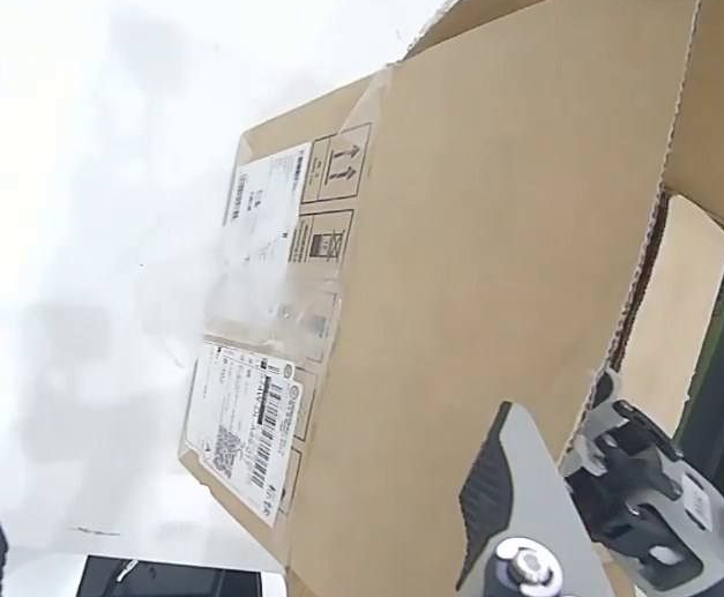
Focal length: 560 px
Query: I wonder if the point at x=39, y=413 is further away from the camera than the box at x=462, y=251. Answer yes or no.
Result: yes
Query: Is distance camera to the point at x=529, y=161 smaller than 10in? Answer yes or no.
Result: yes
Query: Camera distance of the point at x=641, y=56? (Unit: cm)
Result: ~16.8cm
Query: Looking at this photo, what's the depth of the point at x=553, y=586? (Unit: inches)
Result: ~3.4in
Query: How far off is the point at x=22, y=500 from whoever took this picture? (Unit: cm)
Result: ~30.8cm
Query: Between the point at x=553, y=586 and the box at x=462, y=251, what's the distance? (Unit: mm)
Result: ~130mm
